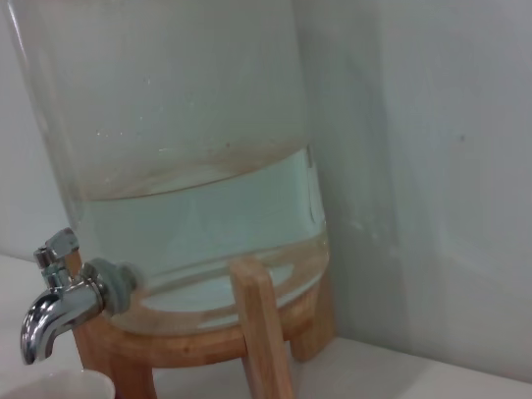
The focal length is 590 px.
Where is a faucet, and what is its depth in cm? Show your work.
Location: (102, 286)
Opposite edges: (38, 248), (83, 322)
Apparent span = √((83 - 38)² + (322 - 248)²) = 87 px
Actual span ≈ 4.5 cm
Depth = focal length · actual span / apparent span = 590 · 4.5 / 87 = 30.5 cm
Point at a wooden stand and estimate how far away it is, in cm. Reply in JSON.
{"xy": [127, 357], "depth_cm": 32.4}
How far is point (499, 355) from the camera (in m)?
0.409
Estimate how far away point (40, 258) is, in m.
0.302
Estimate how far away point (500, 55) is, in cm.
33.9
